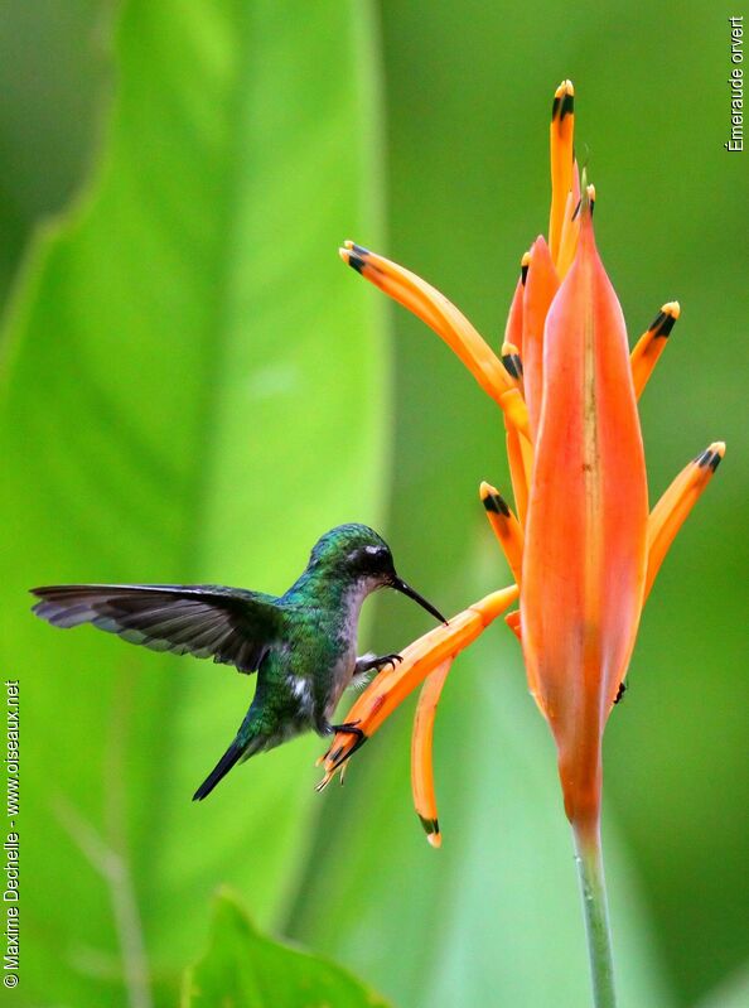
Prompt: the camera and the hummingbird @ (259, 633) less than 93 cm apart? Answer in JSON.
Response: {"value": true}

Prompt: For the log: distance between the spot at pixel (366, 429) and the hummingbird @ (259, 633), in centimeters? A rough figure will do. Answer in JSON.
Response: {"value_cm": 6}

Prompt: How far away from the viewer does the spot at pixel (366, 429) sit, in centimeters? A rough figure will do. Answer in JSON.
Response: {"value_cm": 43}

